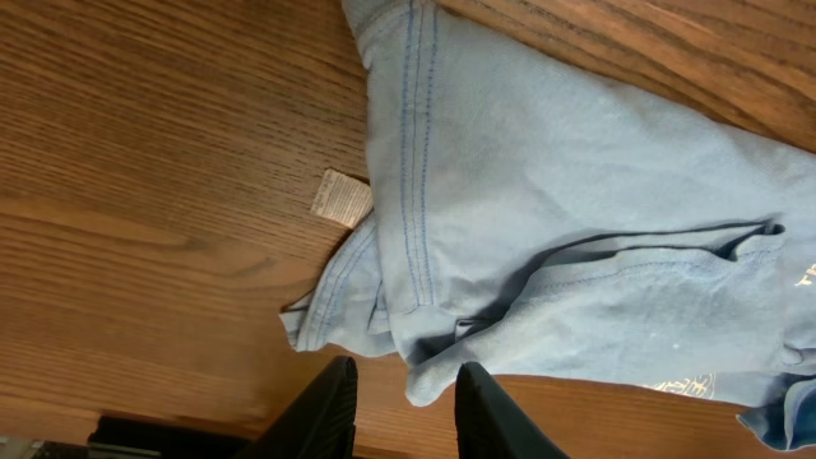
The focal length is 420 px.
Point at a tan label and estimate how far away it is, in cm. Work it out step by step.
Pixel: (344, 203)
Endpoints: (318, 190), (369, 210)
Size in the image = √((369 - 318)² + (210 - 190)²) = 55 px
True size ≈ 2.5 cm
Distance = focal length · true size / size in the image = 420 · 2.5 / 55 = 19.1 cm
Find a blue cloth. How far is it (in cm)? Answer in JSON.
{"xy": [582, 246], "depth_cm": 19.7}
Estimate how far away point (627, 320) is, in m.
0.216
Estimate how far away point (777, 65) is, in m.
0.157
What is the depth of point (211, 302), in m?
0.237
